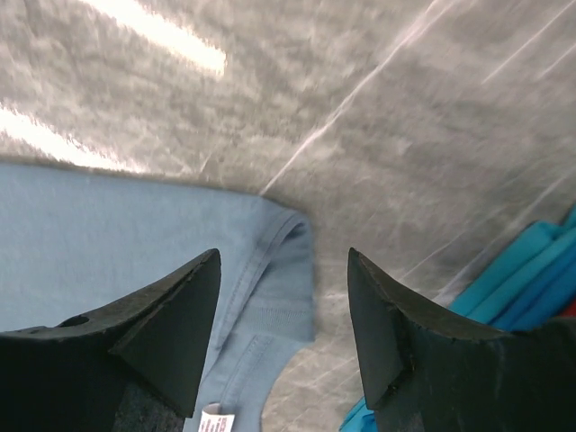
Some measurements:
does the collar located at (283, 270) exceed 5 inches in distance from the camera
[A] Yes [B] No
A
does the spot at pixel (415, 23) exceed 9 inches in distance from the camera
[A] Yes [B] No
B
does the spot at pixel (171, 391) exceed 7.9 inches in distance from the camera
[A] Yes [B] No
B
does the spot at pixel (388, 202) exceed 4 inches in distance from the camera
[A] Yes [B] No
A
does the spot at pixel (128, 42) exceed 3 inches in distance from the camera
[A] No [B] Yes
B
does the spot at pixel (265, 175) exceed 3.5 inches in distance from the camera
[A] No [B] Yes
B
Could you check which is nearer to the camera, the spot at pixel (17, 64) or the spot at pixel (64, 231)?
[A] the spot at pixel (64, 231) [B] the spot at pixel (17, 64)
B
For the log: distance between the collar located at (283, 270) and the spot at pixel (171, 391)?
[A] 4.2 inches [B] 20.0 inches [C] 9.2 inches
A
